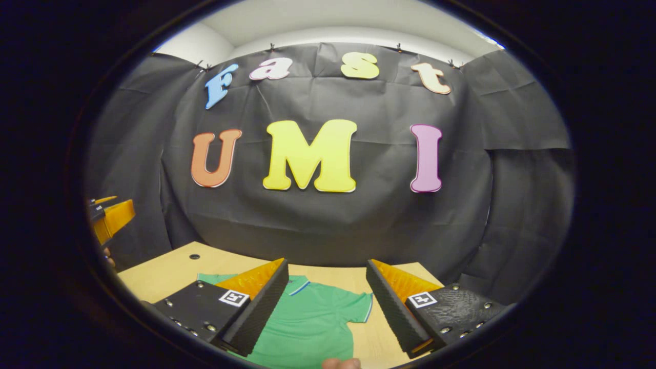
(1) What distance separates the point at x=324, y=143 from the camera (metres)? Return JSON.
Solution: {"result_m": 0.601}
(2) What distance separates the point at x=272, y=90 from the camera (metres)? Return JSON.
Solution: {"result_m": 0.620}
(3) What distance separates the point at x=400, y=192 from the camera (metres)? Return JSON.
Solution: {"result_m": 0.573}
